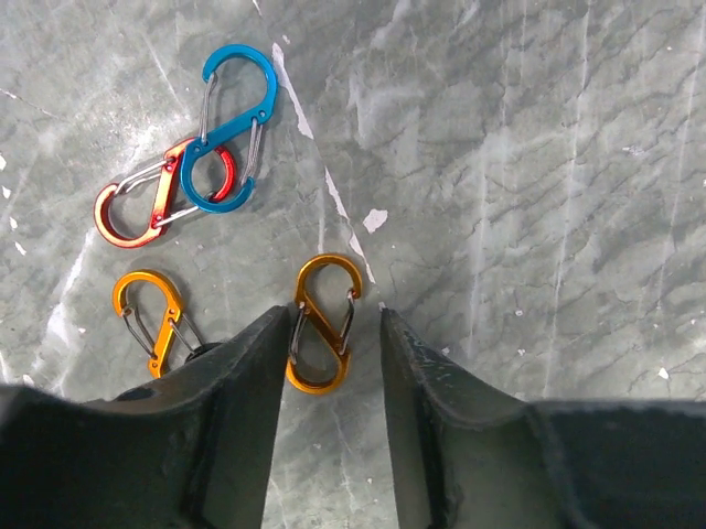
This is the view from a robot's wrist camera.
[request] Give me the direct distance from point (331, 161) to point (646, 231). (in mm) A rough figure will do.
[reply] 108
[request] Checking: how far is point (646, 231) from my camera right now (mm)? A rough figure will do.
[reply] 144
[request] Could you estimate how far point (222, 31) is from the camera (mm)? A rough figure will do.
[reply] 134
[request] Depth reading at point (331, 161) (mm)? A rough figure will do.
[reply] 142
